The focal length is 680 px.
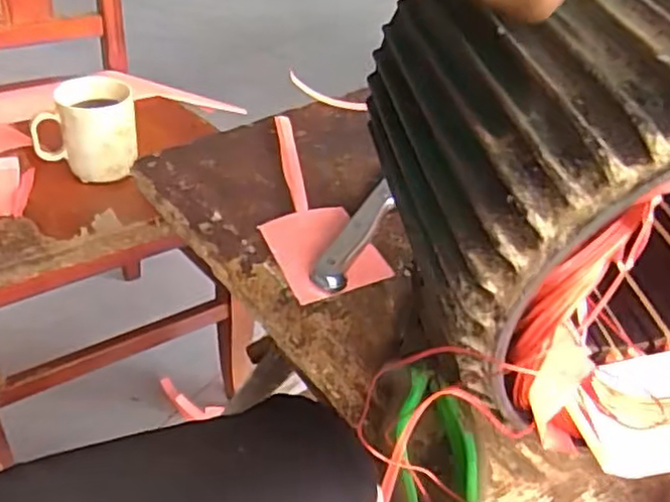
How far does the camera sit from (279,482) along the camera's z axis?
0.436 meters

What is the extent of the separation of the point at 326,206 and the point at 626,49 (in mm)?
309

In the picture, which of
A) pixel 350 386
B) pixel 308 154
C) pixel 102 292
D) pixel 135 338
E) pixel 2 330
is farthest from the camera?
pixel 102 292

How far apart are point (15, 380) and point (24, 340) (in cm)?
41.8

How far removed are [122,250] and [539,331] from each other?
59.1 cm

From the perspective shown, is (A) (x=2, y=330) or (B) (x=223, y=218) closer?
(B) (x=223, y=218)

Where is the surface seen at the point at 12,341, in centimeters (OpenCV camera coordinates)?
(-56.0, 15.7, 117.8)

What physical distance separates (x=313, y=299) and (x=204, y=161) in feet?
0.599

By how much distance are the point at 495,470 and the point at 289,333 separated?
0.144 m

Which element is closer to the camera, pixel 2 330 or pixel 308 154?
pixel 308 154

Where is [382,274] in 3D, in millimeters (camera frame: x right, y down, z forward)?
(32, 16, 462)

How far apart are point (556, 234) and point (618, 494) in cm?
20.1

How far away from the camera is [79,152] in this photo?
2.525ft

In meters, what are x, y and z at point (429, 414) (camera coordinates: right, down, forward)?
(0.052, 0.089, 0.369)

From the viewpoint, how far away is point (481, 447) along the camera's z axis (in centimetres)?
36.4

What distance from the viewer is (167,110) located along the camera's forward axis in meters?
0.986

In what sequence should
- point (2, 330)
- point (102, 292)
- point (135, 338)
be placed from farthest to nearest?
point (102, 292)
point (2, 330)
point (135, 338)

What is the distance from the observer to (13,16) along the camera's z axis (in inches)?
37.72

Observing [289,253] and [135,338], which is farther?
[135,338]

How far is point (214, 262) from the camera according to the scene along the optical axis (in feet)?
1.533

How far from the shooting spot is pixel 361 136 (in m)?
0.596

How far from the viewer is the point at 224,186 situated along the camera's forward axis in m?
0.533

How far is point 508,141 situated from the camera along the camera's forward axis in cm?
25.2
